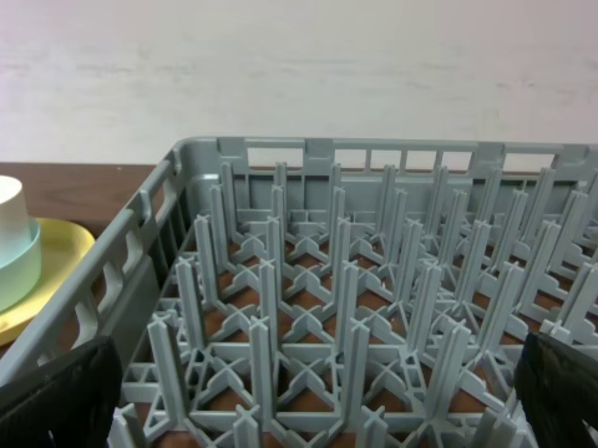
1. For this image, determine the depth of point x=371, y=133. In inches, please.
approx. 22.8 inches
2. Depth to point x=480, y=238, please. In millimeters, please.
approx. 307 millimeters
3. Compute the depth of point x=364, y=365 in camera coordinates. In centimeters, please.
approx. 22.8 centimeters
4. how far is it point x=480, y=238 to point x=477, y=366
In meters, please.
approx. 0.096 meters
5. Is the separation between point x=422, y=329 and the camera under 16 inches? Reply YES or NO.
YES
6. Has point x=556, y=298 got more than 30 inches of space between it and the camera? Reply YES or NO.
NO
